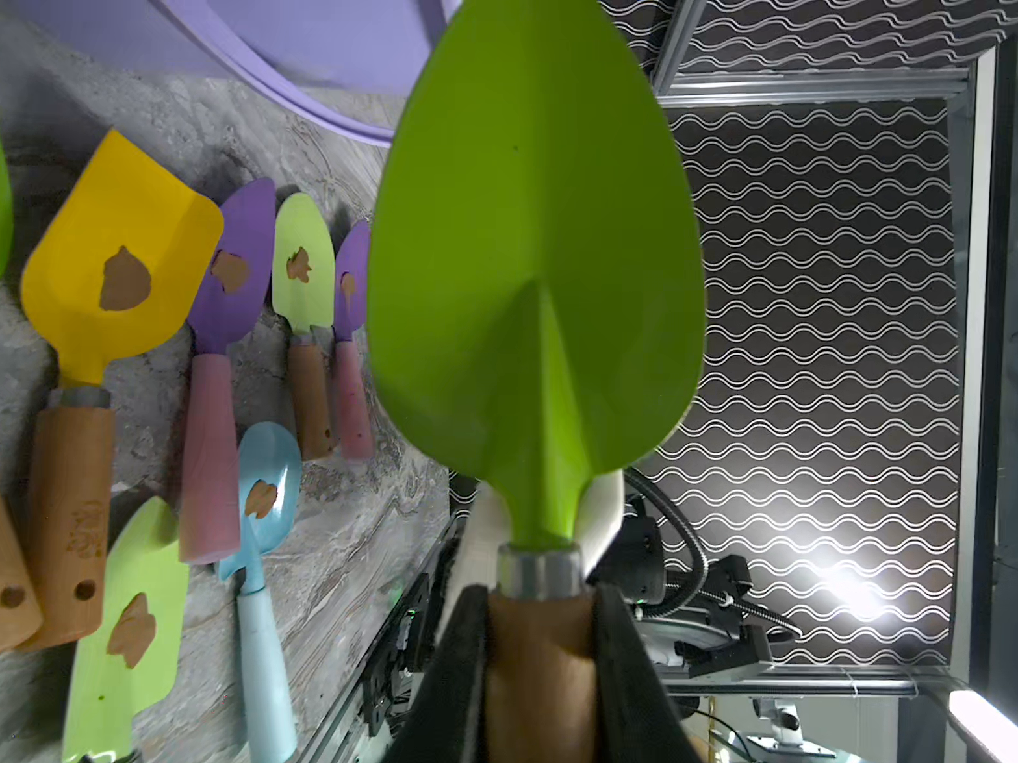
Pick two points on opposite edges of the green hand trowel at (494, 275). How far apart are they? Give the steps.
Actual size ≈ 6.9 cm
Edges: (369, 275), (701, 275)
Size in the image = 701 - 369 = 332 px
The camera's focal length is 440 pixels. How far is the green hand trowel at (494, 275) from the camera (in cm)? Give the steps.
Distance = focal length * actual size / size in the image = 440 * 6.9 / 332 = 9.1 cm
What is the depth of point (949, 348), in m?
0.773
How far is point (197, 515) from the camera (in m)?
0.217
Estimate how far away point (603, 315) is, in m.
0.091
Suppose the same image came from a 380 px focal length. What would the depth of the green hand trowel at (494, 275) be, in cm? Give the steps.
Distance = focal length * actual size / size in the image = 380 * 6.9 / 332 = 7.9 cm
